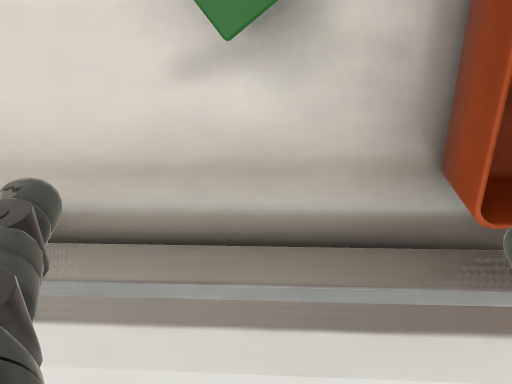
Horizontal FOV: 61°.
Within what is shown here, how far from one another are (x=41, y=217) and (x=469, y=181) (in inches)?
6.45

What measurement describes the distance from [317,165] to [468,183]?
0.243 ft

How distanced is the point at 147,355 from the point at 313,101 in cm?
13.9

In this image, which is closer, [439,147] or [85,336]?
[85,336]

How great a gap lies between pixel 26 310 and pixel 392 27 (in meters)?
0.183

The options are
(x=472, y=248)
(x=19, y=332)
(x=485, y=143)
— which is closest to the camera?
(x=19, y=332)

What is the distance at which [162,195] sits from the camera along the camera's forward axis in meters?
0.246

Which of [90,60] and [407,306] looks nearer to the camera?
[407,306]

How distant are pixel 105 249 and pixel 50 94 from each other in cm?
9.0

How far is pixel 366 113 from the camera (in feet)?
0.708

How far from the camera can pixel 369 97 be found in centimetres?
21.2

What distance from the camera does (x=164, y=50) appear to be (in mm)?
209

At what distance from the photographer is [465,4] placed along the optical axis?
0.191 metres

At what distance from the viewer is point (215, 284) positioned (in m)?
0.221

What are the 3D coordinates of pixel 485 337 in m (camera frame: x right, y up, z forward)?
(0.087, -0.055, 0.165)

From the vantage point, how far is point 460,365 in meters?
0.172

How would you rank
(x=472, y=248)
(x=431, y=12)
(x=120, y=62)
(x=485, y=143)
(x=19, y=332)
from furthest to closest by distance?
(x=472, y=248) → (x=120, y=62) → (x=431, y=12) → (x=485, y=143) → (x=19, y=332)

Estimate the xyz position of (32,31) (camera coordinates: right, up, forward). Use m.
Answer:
(-0.108, 0.077, 0.210)

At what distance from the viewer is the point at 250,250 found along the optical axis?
0.805 ft

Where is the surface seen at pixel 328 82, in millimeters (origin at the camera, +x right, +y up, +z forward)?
(35, 53, 210)

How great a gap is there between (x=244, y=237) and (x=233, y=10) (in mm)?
133

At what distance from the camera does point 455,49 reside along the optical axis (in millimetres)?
199
